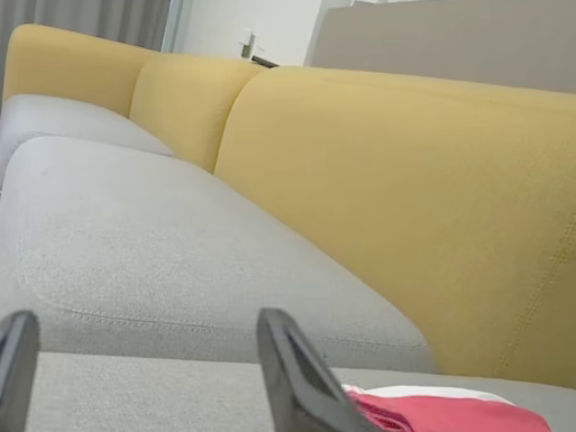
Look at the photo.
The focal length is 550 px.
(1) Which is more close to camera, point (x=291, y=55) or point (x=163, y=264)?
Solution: point (x=163, y=264)
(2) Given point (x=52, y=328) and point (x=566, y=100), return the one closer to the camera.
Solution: point (x=52, y=328)
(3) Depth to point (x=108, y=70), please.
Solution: about 262 cm
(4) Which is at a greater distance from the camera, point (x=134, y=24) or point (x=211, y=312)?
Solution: point (x=134, y=24)
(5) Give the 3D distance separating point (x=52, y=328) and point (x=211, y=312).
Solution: about 18 cm
